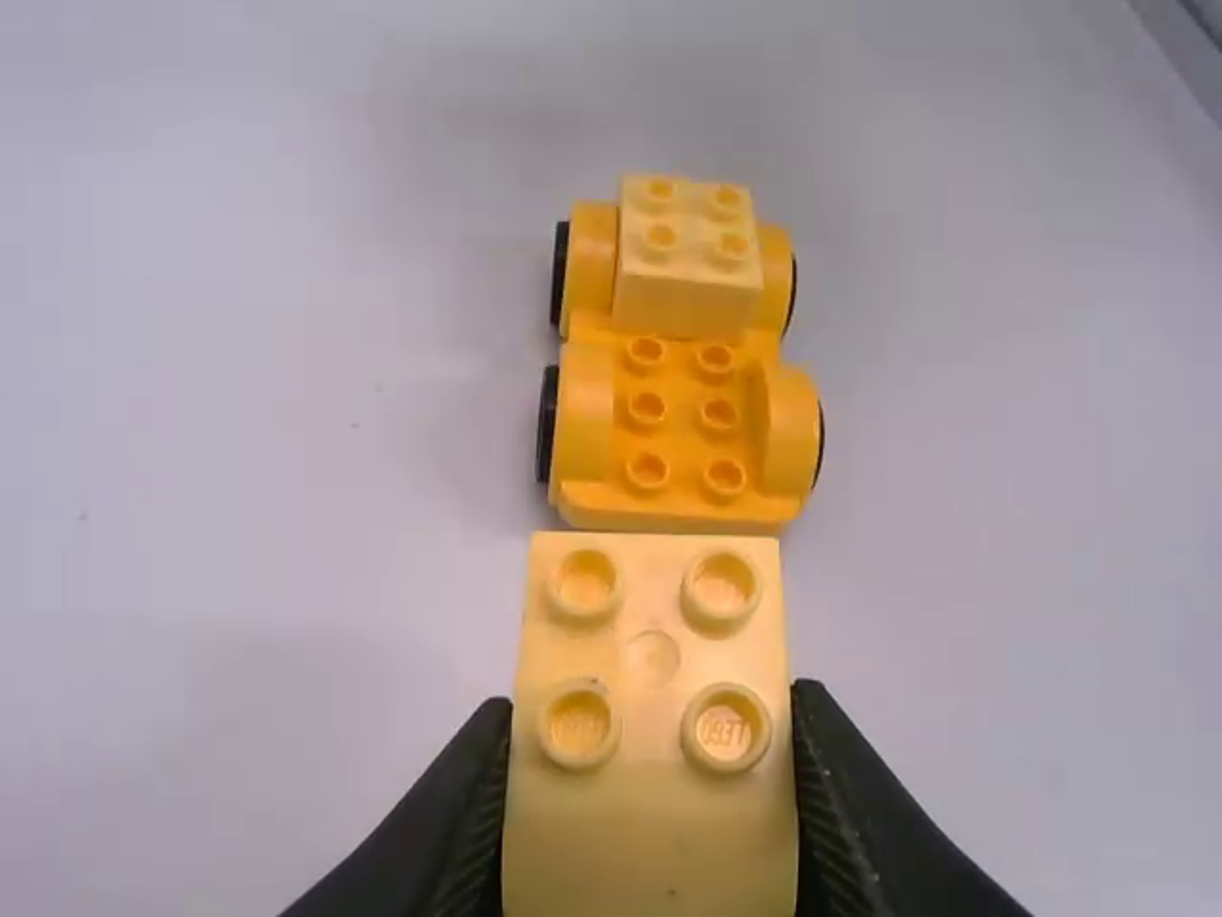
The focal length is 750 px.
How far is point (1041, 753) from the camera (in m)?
0.158
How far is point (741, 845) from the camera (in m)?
0.081
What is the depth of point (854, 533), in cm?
18.1
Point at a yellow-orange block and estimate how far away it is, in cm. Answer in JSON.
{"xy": [652, 753], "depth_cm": 8.4}
